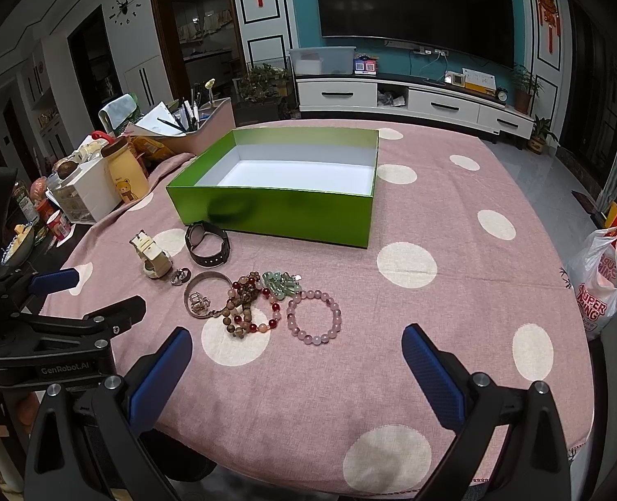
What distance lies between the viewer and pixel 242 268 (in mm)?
289

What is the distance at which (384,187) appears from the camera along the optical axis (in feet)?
1.247

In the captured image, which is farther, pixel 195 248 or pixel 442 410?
pixel 195 248

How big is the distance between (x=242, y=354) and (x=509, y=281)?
0.319 meters

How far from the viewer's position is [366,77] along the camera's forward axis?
1495 mm

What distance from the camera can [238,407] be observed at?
0.594 feet

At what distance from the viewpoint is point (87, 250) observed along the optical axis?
33.7cm

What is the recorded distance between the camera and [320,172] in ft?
1.377

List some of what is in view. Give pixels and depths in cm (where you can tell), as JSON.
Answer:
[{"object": "pink bead bracelet", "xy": [314, 315]}, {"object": "plastic bag", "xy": [599, 285]}, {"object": "open green box", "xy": [273, 219], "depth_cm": 29.9}]

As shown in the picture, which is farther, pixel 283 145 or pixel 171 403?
pixel 283 145

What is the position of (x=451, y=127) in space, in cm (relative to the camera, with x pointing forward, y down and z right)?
(161.2, -98.3, 115.3)

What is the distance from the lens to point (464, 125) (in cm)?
153.6

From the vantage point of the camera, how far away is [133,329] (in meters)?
0.235

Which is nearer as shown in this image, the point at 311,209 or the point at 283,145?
the point at 311,209

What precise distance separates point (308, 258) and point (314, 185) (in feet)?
0.493

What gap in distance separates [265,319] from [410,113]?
76.61 inches

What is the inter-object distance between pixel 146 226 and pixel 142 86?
2889 mm

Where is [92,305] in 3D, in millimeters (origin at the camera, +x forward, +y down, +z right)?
(260, 79, -314)
